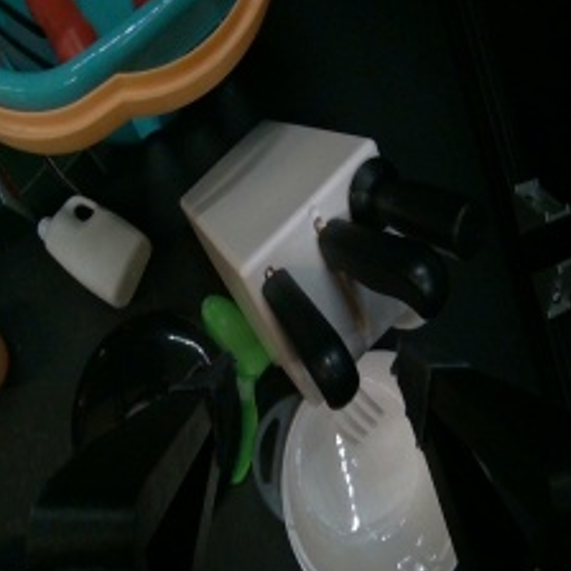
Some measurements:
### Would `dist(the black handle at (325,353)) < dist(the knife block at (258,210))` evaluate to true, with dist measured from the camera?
yes

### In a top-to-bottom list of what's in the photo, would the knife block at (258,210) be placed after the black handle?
no

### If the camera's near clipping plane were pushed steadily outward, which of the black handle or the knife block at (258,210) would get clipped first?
the black handle

